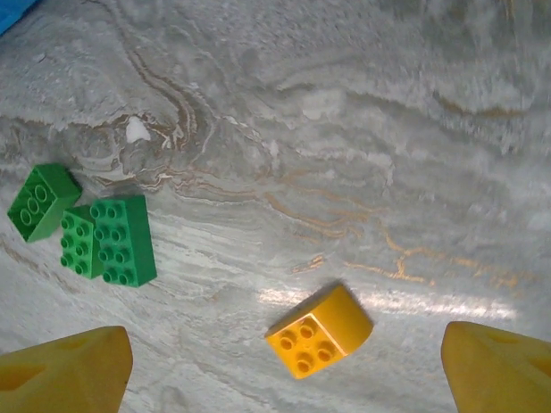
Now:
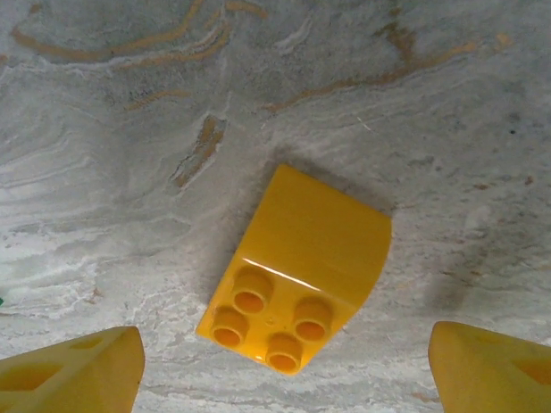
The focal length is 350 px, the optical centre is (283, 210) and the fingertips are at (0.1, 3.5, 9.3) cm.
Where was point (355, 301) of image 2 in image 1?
[346, 352]
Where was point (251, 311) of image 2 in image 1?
[304, 337]
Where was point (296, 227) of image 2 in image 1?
[336, 312]
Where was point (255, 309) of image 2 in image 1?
[307, 337]
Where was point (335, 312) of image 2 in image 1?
[336, 353]
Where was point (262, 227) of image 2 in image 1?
[325, 305]
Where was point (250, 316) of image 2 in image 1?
[301, 339]
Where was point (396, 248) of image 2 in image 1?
[370, 340]
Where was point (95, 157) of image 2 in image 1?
[263, 244]
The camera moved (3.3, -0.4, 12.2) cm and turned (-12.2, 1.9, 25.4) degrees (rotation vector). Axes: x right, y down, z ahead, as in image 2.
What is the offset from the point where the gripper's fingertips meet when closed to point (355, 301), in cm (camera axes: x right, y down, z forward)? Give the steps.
In image 1: (346, 352)
Lens distortion: too large to triangulate
Depth by eye ≈ 8.0 cm
Right of the camera = (x − centre x) × depth / focal length = (355 − 283) × 8.0 / 350 = 1.6 cm
Down from the camera = (y − centre y) × depth / focal length = (301 − 210) × 8.0 / 350 = 2.1 cm
Offset = (right, down, depth) − fingertips = (1.6, 2.1, 8.0) − (0.1, 3.5, 9.3) = (1.5, -1.4, -1.3) cm
Would closing now pinch that exact spot? no
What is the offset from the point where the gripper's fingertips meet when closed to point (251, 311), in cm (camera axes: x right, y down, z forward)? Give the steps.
In image 1: (304, 337)
Lens distortion: small
With the camera's turn undone = (304, 337) rotated by (12.2, -1.9, -25.4) degrees = (326, 242)
Disparity in x = 326 − 251 = 75 px
Pixels from centre = 326 − 283 = 43 px
Depth = (focal length × move right − pixels from centre × move ahead) / disparity = (350 × 3.3 − 43 × 12.2) / 75 = (1155 − 524.6) / 75 = 630.4 / 75 = 8.4 cm
Right of the camera = (x − centre x) × depth / focal length = (251 − 283) × 8.4 / 350 = -0.8 cm
Down from the camera = (y − centre y) × depth / focal length = (311 − 210) × 8.4 / 350 = 2.4 cm
Offset = (right, down, depth) − fingertips = (-0.8, 2.4, 8.4) − (0.1, 3.5, 9.3) = (-0.9, -1.1, -0.9) cm
Would closing now pinch that exact spot? maybe
